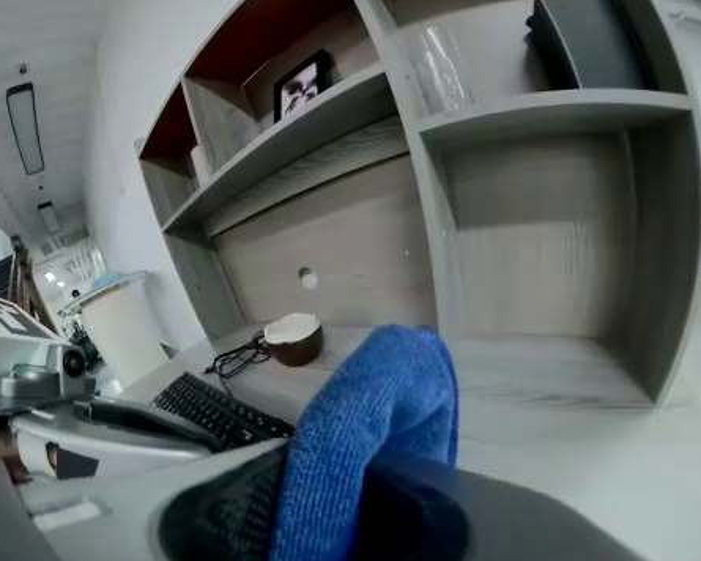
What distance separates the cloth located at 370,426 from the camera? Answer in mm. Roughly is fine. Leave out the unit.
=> 69
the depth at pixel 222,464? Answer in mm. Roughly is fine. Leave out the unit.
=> 57
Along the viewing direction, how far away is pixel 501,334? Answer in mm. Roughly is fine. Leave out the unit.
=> 335
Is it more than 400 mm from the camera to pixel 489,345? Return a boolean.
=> false
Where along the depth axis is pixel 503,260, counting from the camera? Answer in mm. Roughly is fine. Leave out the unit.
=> 314
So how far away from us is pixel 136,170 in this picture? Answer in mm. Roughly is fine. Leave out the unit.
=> 886
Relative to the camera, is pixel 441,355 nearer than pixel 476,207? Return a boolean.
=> true
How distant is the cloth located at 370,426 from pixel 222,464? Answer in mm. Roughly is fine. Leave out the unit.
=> 53
